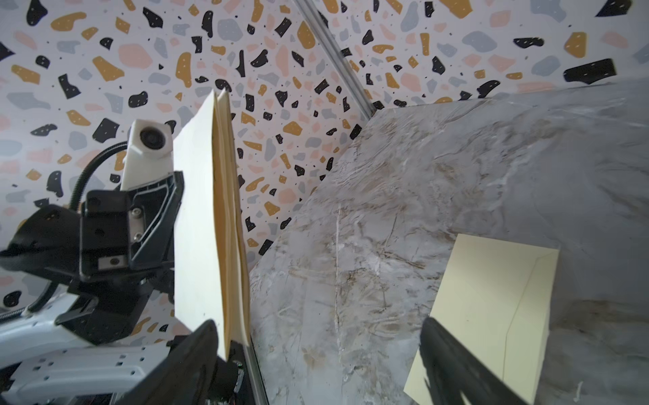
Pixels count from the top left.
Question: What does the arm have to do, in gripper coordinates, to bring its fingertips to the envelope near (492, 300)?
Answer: right by 216 mm, down by 142 mm and forward by 135 mm

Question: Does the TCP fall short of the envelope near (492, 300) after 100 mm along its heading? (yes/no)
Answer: yes

